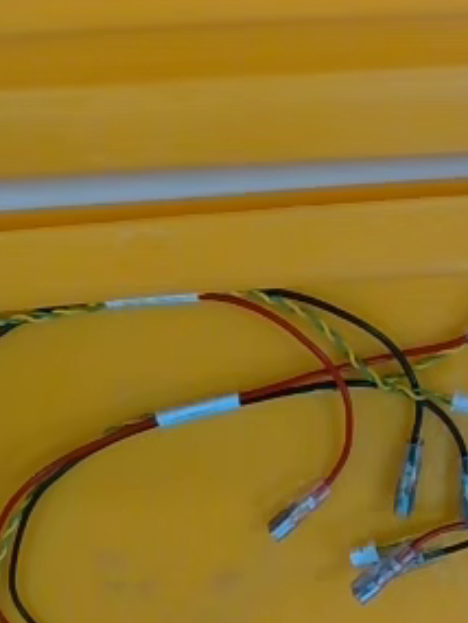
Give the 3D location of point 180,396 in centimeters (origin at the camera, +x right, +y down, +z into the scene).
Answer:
(-1.5, 2.3, 23.4)

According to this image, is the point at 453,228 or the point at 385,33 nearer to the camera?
the point at 453,228

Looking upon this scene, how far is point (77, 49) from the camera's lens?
0.634 ft

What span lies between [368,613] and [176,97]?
185 mm

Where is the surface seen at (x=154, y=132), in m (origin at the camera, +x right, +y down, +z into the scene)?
(-0.014, -0.030, 0.146)

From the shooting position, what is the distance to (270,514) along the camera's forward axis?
25.0 cm

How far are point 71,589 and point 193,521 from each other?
0.044 metres

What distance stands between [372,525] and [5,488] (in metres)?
0.107

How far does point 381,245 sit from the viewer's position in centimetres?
15.6

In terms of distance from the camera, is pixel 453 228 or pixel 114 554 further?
pixel 114 554

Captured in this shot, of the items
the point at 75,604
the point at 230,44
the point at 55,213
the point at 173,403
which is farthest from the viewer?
the point at 75,604

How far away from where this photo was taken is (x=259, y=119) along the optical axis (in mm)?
147

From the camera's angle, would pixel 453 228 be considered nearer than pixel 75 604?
Yes

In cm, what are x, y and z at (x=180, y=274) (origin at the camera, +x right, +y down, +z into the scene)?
(-1.0, -0.7, 15.5)

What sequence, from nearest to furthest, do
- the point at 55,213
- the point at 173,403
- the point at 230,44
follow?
the point at 55,213 < the point at 230,44 < the point at 173,403

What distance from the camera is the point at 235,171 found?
156 mm

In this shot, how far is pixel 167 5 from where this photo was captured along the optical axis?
19.8 cm

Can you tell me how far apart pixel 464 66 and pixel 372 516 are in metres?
0.146

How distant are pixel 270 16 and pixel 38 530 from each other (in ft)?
0.503

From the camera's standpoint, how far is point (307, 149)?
0.490 ft

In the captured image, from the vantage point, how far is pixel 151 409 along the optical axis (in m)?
0.235

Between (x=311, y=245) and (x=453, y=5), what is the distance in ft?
0.279

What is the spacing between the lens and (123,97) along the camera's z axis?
144mm
